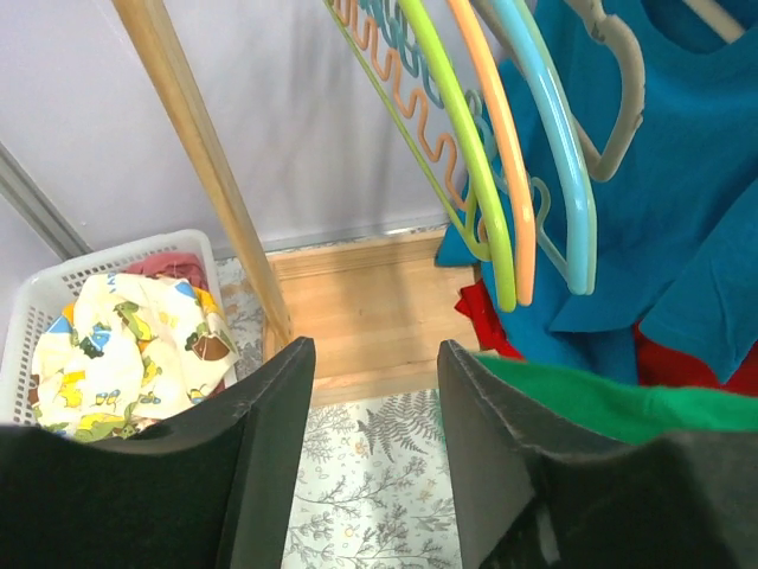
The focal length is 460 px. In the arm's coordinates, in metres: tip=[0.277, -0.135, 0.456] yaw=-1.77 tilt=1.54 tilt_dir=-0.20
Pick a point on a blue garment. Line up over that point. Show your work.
Blue garment: pixel (678, 208)
Spot straight below the gripper: (387, 558)
Offset right in the image ~ 0.271 m
Offset up in the image ~ 0.234 m
Image right, in the arm's axes = (cos(yaw), sin(yaw)) = (cos(-1.77), sin(-1.77)) = (-0.198, -0.980)
Image up, in the arm's axes = (-sin(yaw), cos(yaw)) = (0.980, -0.198)
Move = offset right * image right + offset up * image up = 0.271 * (-0.198, -0.980) + 0.234 * (0.980, -0.198) = (0.176, -0.312) m
New position = tip + move = (0.277, -0.135) + (0.176, -0.312) = (0.453, -0.447) m
Distance to move = sqrt(0.176**2 + (-0.312)**2) = 0.358 m
Lined up before the move (within 0.02 m)? 0.358 >= 0.02, so no
